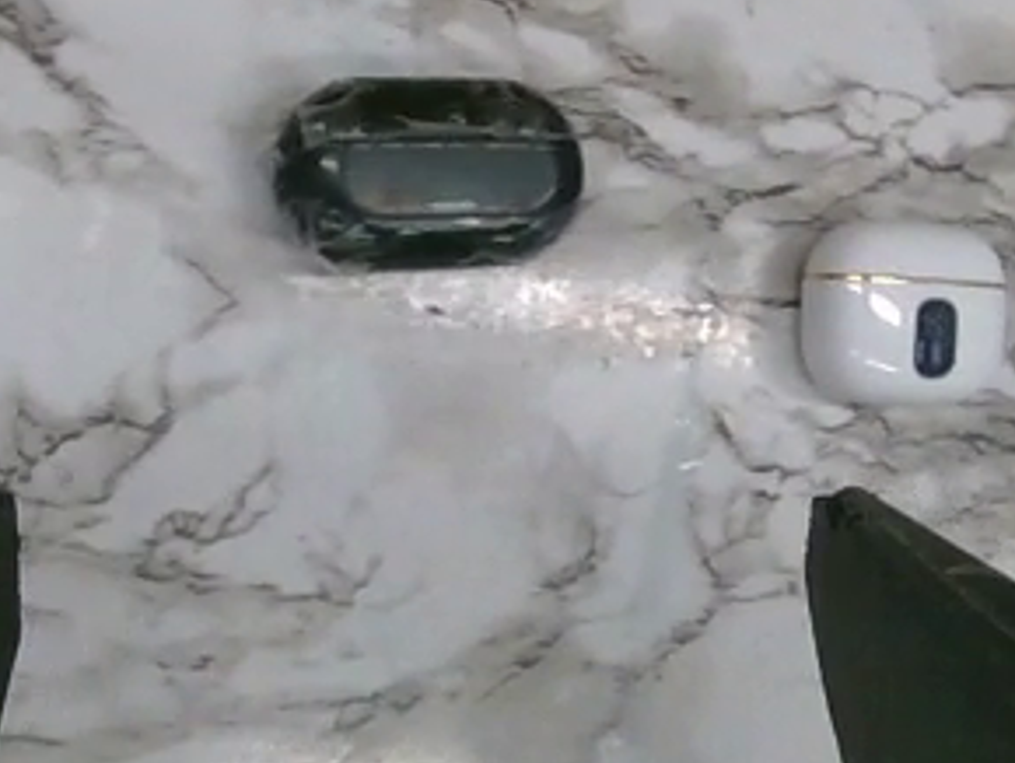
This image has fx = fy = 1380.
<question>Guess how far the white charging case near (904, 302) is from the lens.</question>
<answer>32.0 centimeters.</answer>
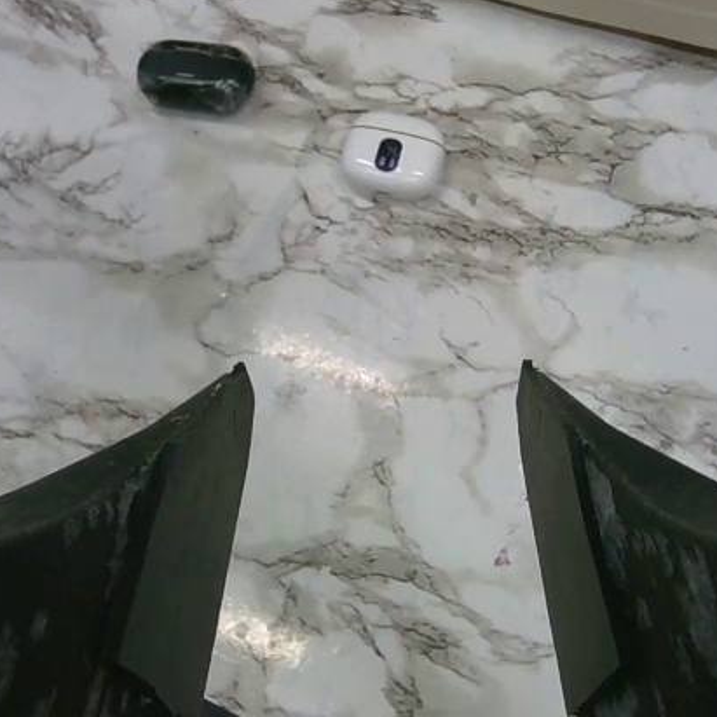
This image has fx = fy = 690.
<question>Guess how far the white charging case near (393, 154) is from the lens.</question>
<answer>35.5 centimeters.</answer>
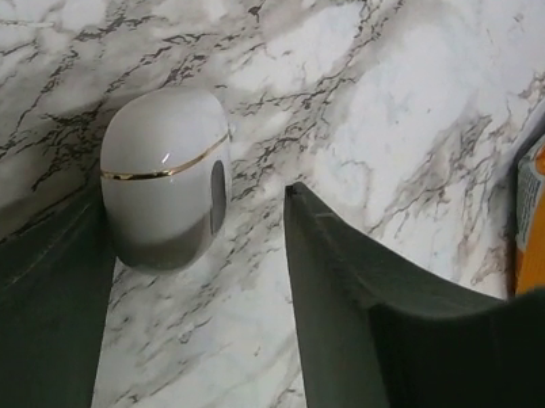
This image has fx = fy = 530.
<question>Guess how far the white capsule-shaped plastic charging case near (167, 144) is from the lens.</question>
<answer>12.3 centimeters.</answer>
